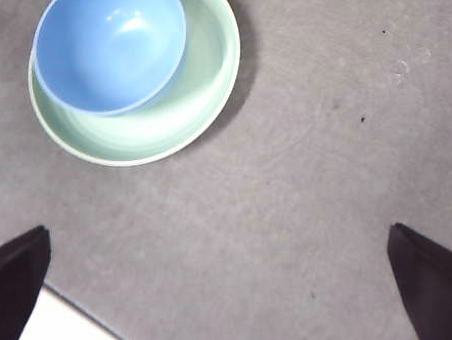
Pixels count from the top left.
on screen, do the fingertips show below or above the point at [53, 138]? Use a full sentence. The fingertips appear below the point at [53, 138] in the shot.
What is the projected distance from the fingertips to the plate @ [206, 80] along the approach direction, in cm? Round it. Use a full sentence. The fingertips would draw level with the plate @ [206, 80] after a forward move of 30 centimeters.
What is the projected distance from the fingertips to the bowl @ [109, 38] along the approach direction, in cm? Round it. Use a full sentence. The fingertips would draw level with the bowl @ [109, 38] after a forward move of 34 centimeters.
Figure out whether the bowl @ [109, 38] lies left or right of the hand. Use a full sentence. The side of the gripper that the bowl @ [109, 38] is on is the left.
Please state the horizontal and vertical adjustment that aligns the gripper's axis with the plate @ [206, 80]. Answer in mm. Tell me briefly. Go 12 millimeters to the left and 38 millimeters down.
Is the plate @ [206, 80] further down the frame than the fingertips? No.
